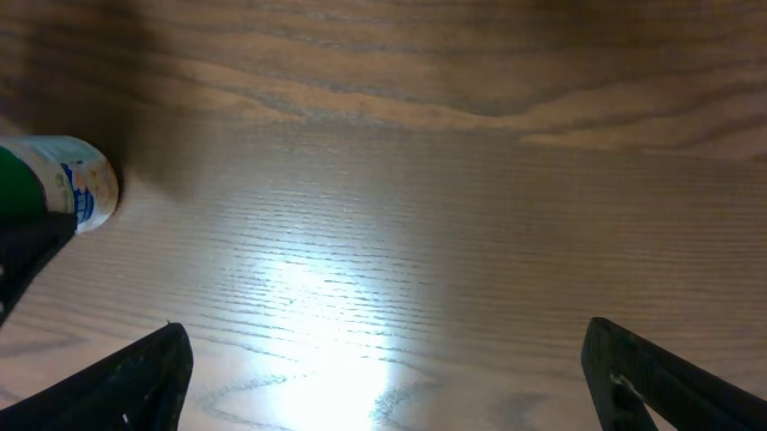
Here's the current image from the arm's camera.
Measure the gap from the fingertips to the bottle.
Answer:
22.5 cm
